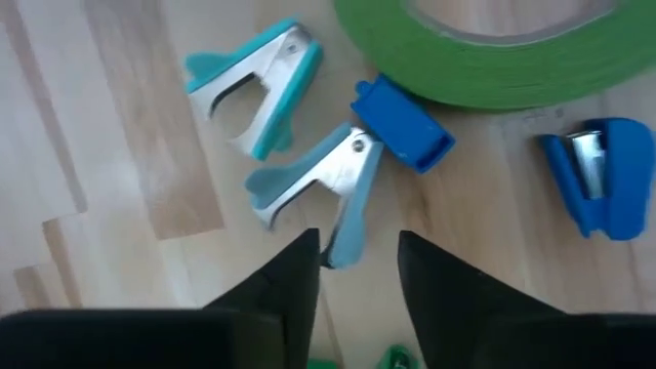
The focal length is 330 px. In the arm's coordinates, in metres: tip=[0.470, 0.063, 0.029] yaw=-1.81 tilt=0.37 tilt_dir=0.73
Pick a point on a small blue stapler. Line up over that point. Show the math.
Small blue stapler: at (600, 174)
Going straight down, the gripper lands at: (379, 217)
Offset right in the picture ≈ 0.072 m
Offset up in the picture ≈ 0.023 m
Picture right, in the arm's axes = (cos(yaw), sin(yaw)) = (cos(-1.81), sin(-1.81)) = (-0.237, -0.972)
Picture up, in the arm's axes = (-sin(yaw), cos(yaw)) = (0.972, -0.237)
Move = offset right · picture right + offset up · picture up = 0.072 · (-0.237, -0.972) + 0.023 · (0.972, -0.237) = (0.005, -0.075) m
Goal = tip + move = (0.470, 0.063) + (0.005, -0.075) = (0.475, -0.012) m
Length of the move = √(0.005² + (-0.075)²) = 0.075 m
Lined up before moving (within 0.02 m)? 0.075 ≥ 0.02, so no
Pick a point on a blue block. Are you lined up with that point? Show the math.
Blue block: at (402, 125)
Going straight down, the gripper lands at: (379, 217)
Offset right in the picture ≈ 0.010 m
Offset up in the picture ≈ 0.038 m
Picture right, in the arm's axes = (cos(yaw), sin(yaw)) = (cos(-1.81), sin(-1.81)) = (-0.237, -0.972)
Picture up, in the arm's axes = (-sin(yaw), cos(yaw)) = (0.972, -0.237)
Move = offset right · picture right + offset up · picture up = 0.010 · (-0.237, -0.972) + 0.038 · (0.972, -0.237) = (0.035, -0.019) m
Goal = tip + move = (0.470, 0.063) + (0.035, -0.019) = (0.505, 0.044) m
Length of the move = √(0.035² + (-0.019)²) = 0.040 m
Lined up (within 0.02 m)? 0.040 ≥ 0.02, so no
